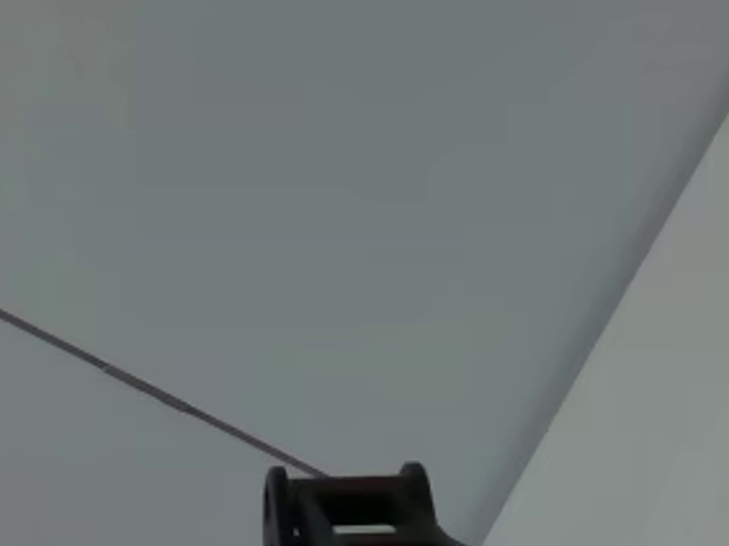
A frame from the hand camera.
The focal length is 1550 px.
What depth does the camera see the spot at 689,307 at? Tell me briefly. Roughly 719 millimeters from the viewpoint.
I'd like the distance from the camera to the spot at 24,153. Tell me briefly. 718 millimeters from the camera.
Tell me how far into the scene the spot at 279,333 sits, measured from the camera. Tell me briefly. Approximately 769 millimeters.
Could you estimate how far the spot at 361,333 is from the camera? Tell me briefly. 781 millimeters from the camera.
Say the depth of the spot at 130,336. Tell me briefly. I'd estimate 749 millimeters.
